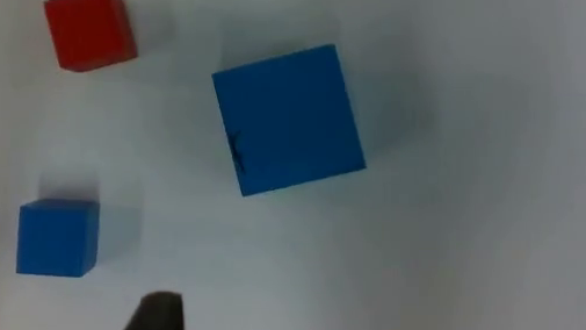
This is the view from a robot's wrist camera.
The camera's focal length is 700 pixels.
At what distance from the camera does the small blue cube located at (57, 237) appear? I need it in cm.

I'd say 29.6 centimetres.

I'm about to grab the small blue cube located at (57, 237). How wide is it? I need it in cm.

It's about 3.5 centimetres across.

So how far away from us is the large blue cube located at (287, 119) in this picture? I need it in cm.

Somewhere near 26.8 centimetres.

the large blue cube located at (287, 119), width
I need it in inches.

It's about 1.9 inches across.

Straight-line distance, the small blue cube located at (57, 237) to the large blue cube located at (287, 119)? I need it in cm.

Just about 10.9 centimetres.

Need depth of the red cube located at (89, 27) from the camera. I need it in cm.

29.8 centimetres, roughly.

